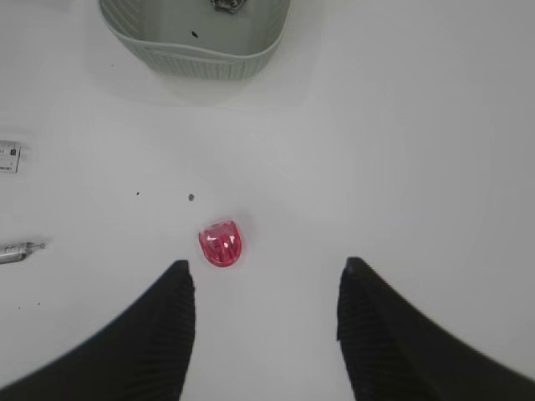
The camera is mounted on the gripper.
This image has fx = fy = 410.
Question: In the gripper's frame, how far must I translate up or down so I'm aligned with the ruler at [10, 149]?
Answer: Move 5.6cm down.

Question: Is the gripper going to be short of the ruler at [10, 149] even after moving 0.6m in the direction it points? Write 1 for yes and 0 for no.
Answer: 0

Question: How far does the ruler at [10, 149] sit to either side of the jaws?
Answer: Maybe 23.1cm left.

